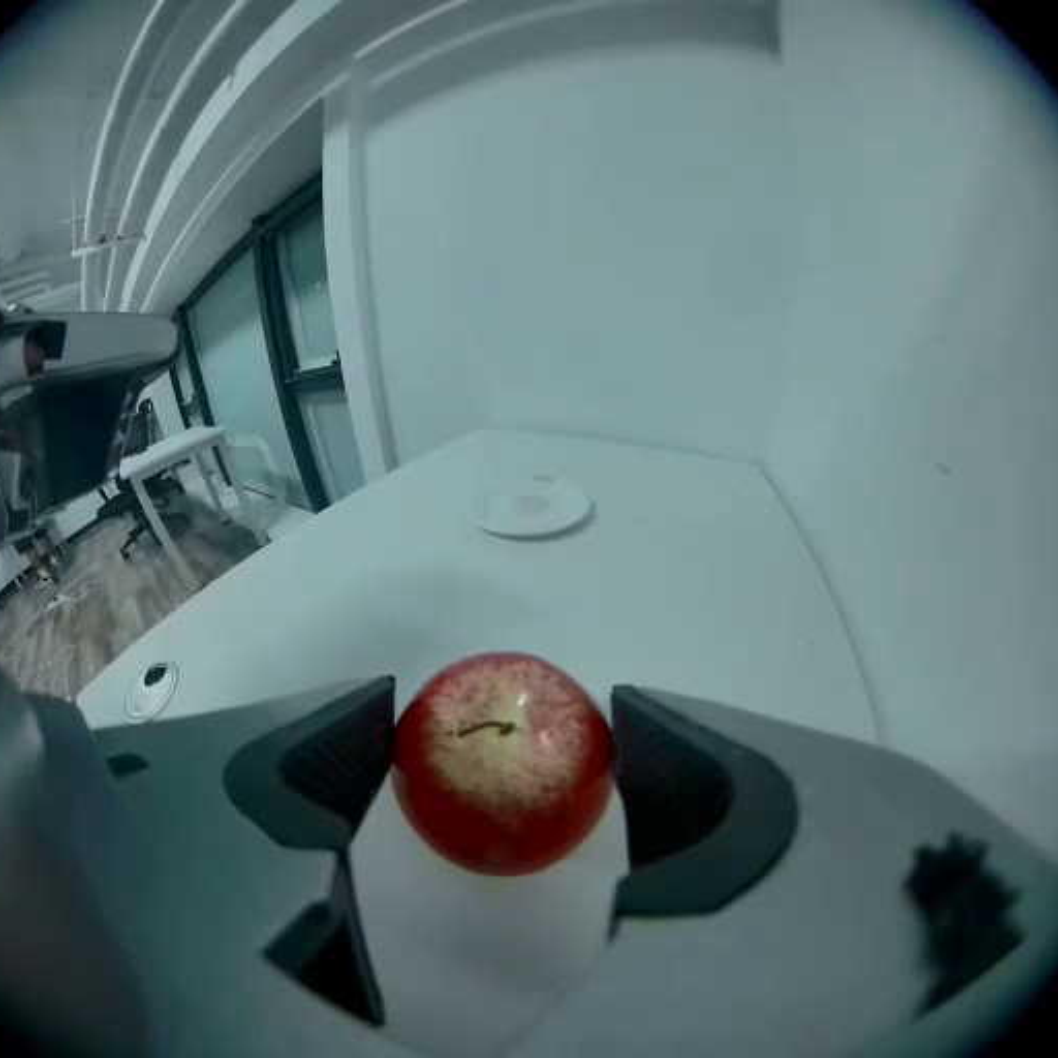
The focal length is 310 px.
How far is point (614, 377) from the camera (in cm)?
53.9
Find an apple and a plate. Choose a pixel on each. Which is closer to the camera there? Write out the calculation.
Apple: pixel (507, 759), depth ≈ 7.1 cm
Plate: pixel (534, 509), depth ≈ 36.8 cm
Comparison: 7.1 < 36.8
Closer to the camera: apple
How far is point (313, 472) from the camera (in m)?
1.67
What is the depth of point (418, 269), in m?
0.58
